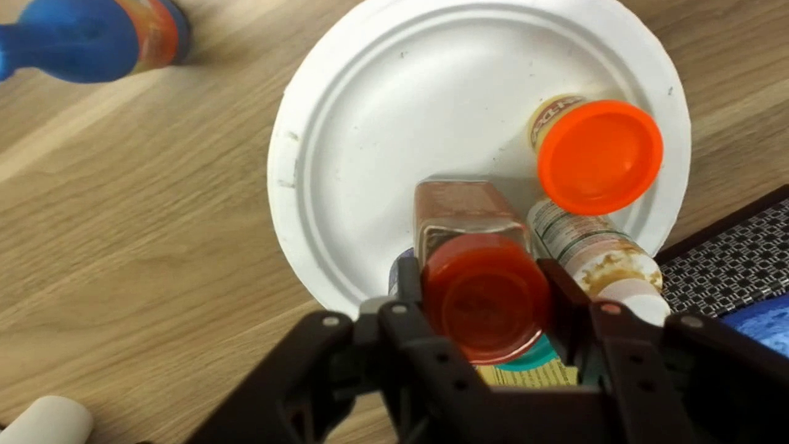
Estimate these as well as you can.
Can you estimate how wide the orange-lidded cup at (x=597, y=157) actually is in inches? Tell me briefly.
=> The estimated width of the orange-lidded cup at (x=597, y=157) is 2.1 inches.
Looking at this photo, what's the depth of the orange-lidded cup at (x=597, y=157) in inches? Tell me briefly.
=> The orange-lidded cup at (x=597, y=157) appears at a camera distance of 7.6 inches.
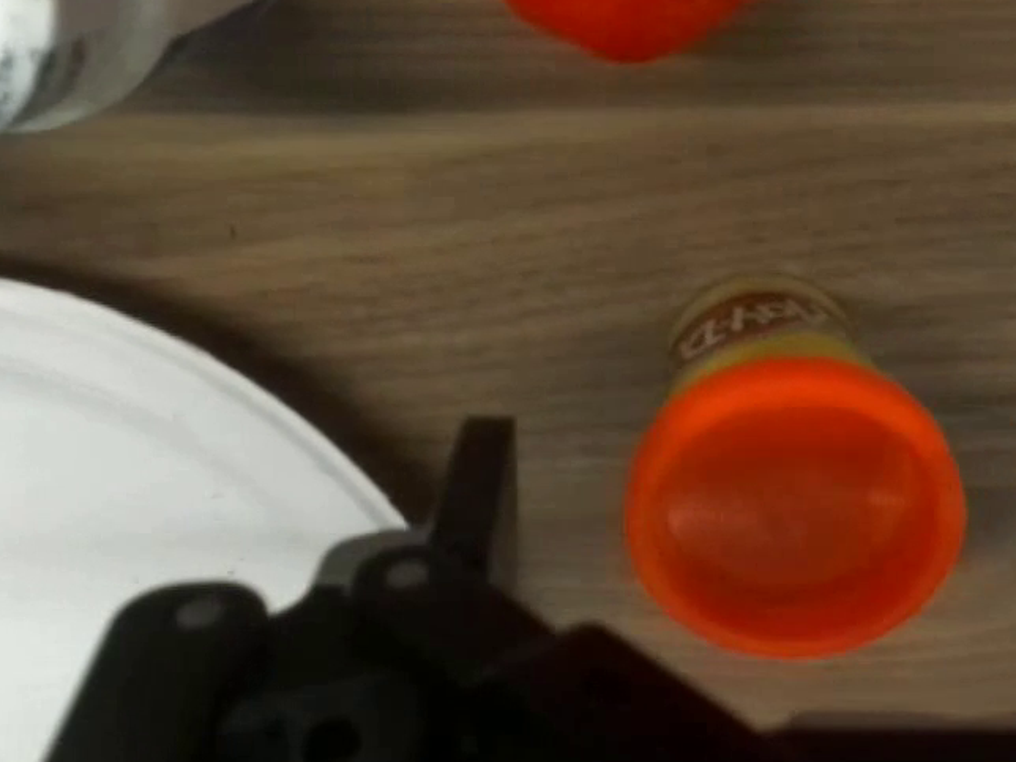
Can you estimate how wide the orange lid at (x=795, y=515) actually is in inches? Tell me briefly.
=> The estimated width of the orange lid at (x=795, y=515) is 2.0 inches.
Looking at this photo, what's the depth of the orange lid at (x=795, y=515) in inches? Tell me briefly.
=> The orange lid at (x=795, y=515) appears at a camera distance of 7.0 inches.
